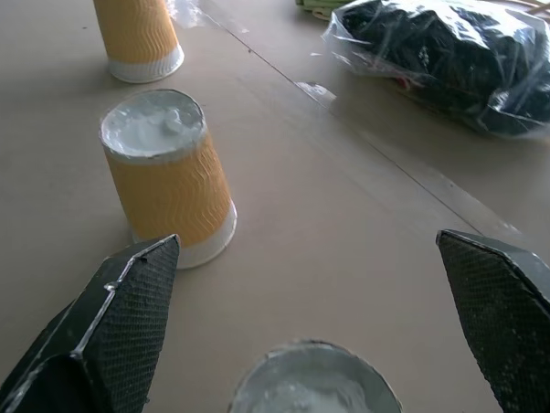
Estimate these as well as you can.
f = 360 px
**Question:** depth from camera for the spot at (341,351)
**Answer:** I'd say 18.9 cm.

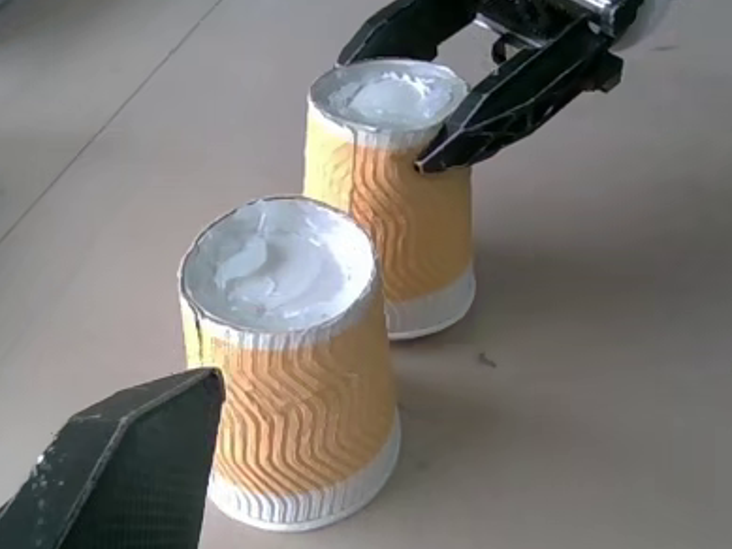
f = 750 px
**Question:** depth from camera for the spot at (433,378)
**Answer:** I'd say 26.9 cm.

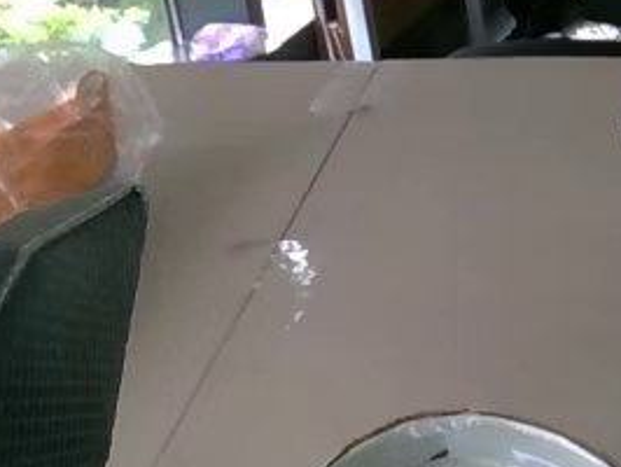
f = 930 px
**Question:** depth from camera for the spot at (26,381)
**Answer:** I'd say 7.4 cm.

